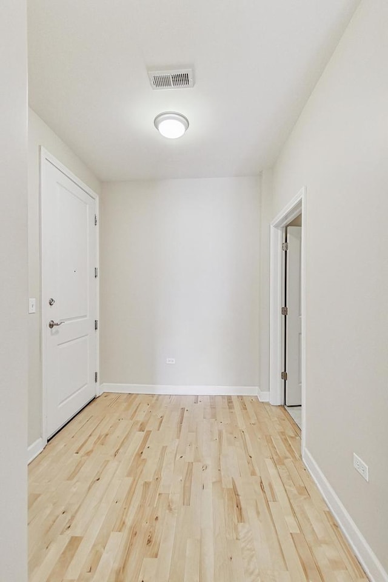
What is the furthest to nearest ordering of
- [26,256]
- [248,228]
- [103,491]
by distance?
[248,228] > [103,491] > [26,256]

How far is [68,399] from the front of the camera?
2.84m

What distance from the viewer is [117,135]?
2.61m

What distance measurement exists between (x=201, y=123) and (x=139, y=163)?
3.32 feet

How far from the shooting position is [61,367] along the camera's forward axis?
2.73 meters

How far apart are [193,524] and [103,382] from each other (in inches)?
94.0

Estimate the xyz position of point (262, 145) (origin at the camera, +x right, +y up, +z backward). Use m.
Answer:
(0.63, 1.33, -2.80)

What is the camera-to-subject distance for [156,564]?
4.40ft

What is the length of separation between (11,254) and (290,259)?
2846 mm

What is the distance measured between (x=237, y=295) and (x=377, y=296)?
7.67 feet

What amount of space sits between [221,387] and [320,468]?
1.78m

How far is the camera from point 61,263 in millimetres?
2736

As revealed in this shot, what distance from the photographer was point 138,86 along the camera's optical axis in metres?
1.99

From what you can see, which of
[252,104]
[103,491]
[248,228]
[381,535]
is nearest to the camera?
[381,535]

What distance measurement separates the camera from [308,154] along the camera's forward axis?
2.11 m

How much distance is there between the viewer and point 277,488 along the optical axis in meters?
1.87

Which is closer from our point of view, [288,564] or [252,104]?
[288,564]

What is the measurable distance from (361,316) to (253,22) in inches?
60.1

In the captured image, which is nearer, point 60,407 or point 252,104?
point 252,104

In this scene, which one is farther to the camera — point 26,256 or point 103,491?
point 103,491

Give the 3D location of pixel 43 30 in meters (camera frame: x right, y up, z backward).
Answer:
(-0.76, 1.33, -1.55)

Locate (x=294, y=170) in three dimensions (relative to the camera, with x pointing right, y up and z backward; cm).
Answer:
(81, 96, -244)

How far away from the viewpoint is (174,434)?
260cm
